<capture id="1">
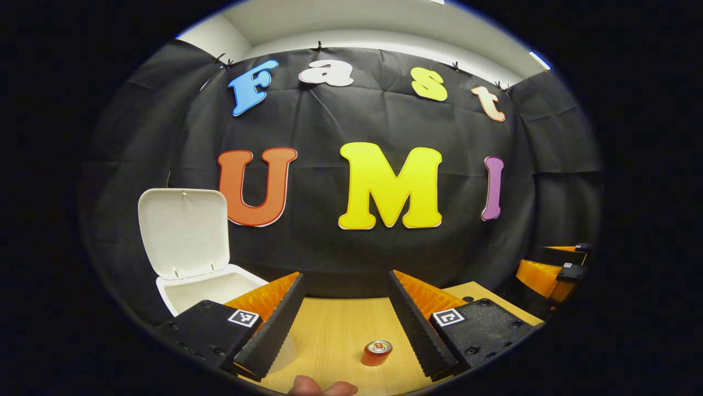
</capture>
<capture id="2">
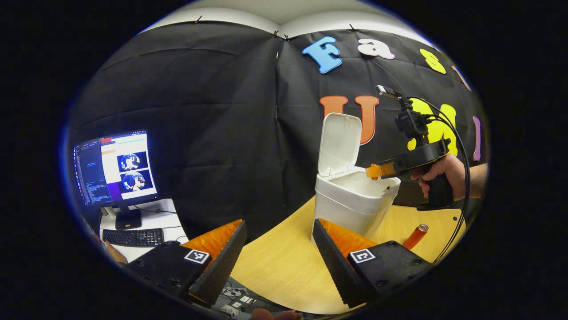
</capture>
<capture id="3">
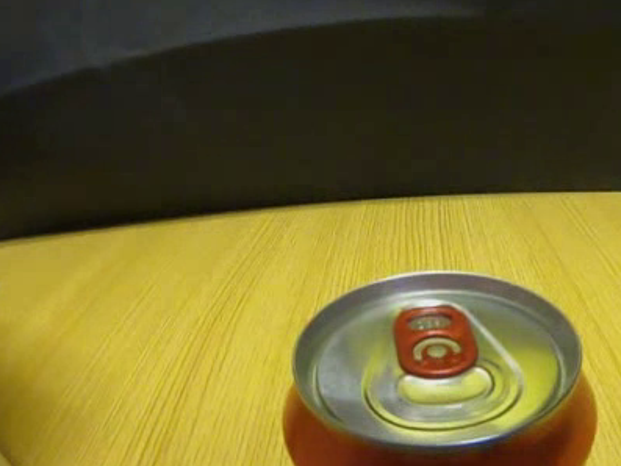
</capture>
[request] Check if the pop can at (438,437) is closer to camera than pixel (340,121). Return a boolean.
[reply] true
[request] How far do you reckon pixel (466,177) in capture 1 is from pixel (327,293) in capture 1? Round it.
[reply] 27 inches
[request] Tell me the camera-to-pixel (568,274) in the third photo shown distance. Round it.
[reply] 11 inches
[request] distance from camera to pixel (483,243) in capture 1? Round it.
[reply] 22 inches
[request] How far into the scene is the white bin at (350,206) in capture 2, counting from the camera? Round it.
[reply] 11 inches
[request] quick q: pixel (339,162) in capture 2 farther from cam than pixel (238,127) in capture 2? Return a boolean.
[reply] false
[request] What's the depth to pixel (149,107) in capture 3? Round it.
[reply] 16 inches
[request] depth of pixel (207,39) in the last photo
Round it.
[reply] 15 inches
